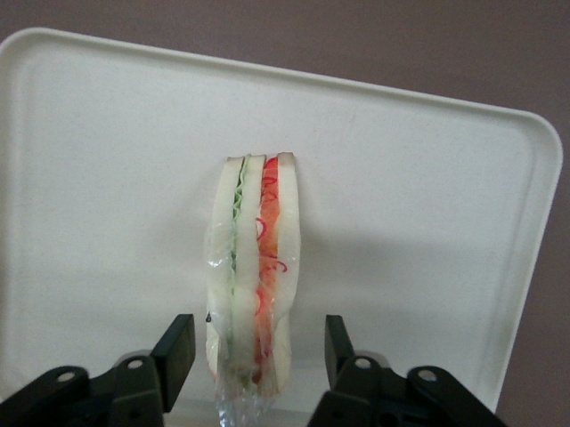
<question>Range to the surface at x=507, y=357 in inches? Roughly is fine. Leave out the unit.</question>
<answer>10</answer>
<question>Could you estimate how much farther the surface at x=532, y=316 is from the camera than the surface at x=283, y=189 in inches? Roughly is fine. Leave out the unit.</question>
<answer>3</answer>
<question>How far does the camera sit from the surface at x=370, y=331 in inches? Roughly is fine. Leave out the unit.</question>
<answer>10</answer>
